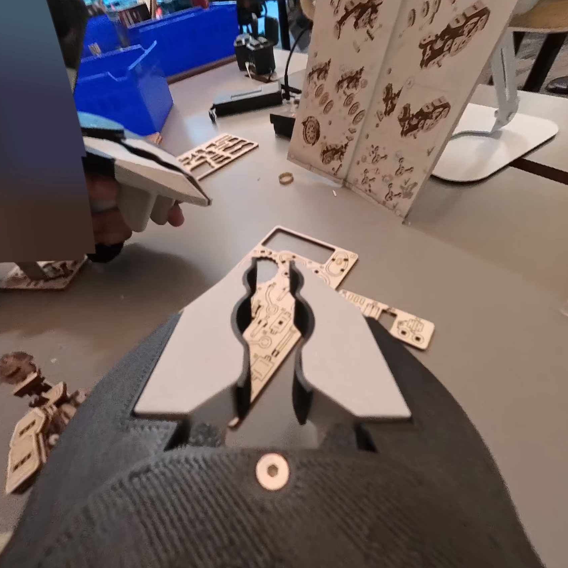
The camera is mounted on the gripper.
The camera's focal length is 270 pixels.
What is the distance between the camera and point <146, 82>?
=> Estimated at 18.3 inches.
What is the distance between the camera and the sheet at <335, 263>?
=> Estimated at 9.2 inches.
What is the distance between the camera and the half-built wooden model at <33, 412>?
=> Estimated at 5.6 inches.
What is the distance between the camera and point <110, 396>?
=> Estimated at 2.6 inches.
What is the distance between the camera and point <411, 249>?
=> Estimated at 9.2 inches.
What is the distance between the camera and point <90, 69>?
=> Estimated at 21.7 inches.
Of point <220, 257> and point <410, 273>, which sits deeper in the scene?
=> I think point <220, 257>.
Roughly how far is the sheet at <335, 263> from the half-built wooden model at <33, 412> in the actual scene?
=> 8.7 inches or so.
